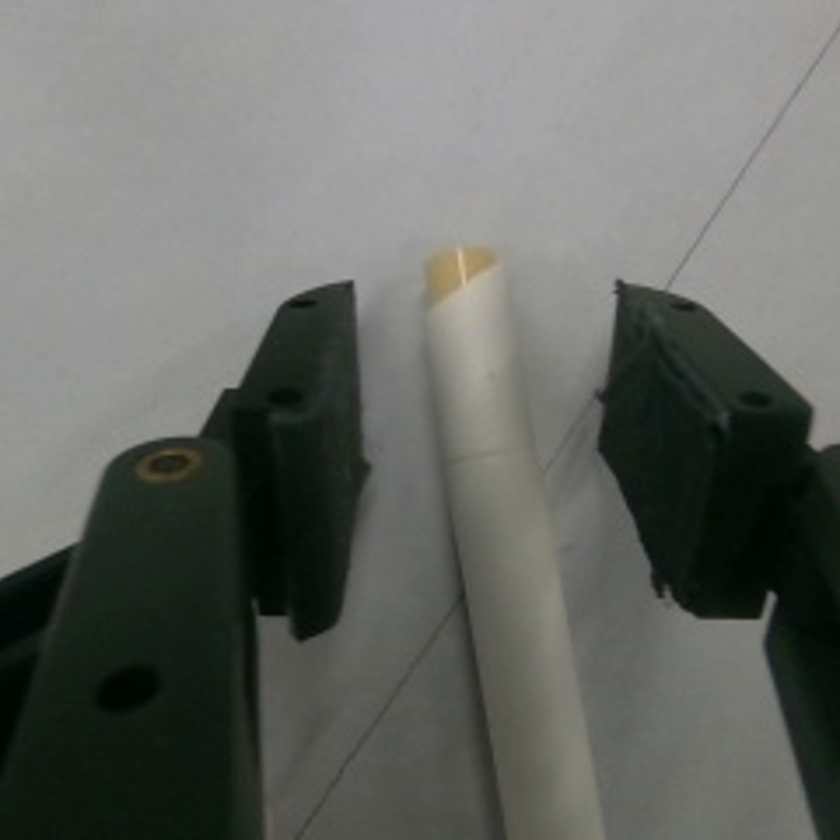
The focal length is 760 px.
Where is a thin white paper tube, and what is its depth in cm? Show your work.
Position in the image: (491, 474)
Opposite edges: (461, 555), (551, 540)
Size in the image = sqrt((551 - 461)^2 + (555 - 540)^2) = 91 px
True size: about 1.2 cm
Distance from the camera = focal length * true size / size in the image = 760 * 1.2 / 91 = 10.0 cm
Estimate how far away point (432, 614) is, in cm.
10.4
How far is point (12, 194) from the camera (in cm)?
10.7
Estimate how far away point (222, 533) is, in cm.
6.0
